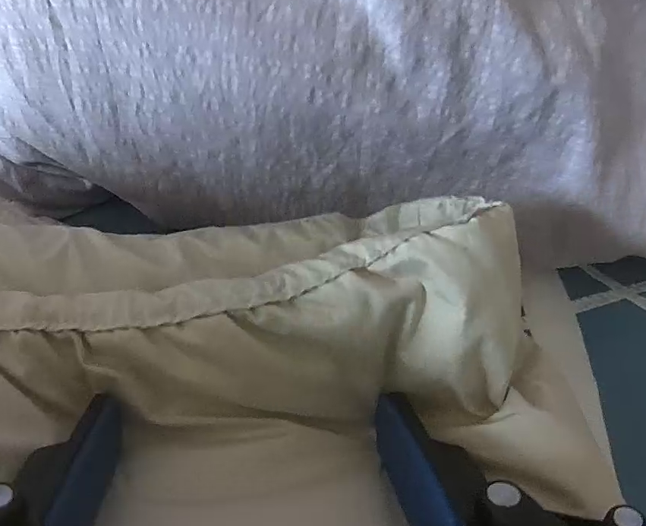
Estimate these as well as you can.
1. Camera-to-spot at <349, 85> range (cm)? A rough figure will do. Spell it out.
twelve centimetres
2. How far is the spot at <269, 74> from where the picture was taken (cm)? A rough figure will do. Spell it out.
twelve centimetres
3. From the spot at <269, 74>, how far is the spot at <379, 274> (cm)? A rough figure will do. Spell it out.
six centimetres
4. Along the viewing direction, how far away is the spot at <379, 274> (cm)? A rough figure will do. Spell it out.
eleven centimetres
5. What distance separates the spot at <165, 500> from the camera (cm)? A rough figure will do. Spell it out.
ten centimetres
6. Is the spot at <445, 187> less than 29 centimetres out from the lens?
yes
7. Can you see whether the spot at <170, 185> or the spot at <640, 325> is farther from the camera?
the spot at <640, 325>
